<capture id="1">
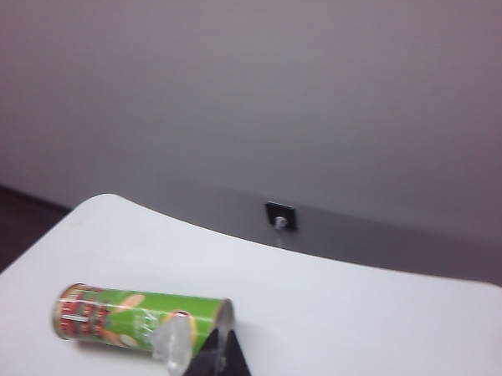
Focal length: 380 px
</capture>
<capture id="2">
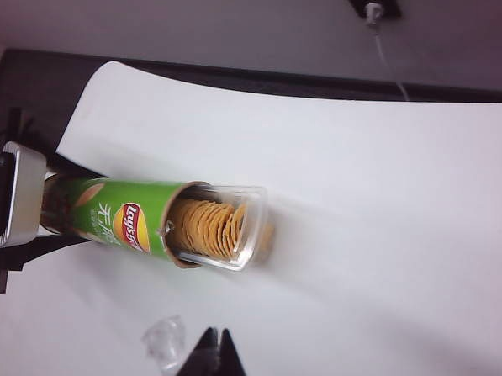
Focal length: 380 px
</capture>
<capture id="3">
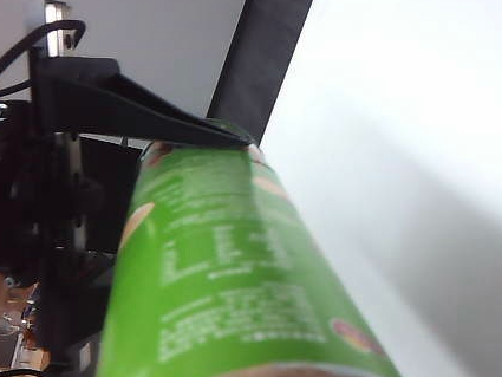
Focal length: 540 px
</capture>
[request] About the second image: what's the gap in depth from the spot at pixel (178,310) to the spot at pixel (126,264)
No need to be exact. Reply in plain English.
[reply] Something like 0.06 meters.
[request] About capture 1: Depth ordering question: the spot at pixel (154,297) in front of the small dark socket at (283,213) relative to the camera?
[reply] Yep
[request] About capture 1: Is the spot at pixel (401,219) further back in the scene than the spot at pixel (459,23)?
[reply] Yep
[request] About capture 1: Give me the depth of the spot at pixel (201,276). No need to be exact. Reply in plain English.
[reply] It's 0.54 meters away.
